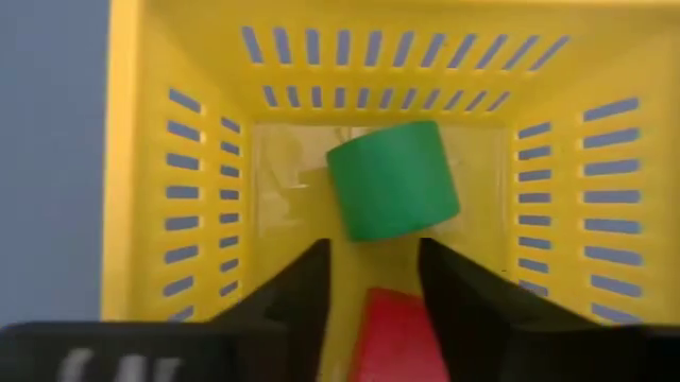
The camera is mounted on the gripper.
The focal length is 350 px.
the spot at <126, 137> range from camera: 0.063 metres
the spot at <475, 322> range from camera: 0.069 metres
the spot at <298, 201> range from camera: 0.122 metres
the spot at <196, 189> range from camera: 0.085 metres
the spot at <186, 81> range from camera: 0.078 metres
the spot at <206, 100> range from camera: 0.087 metres
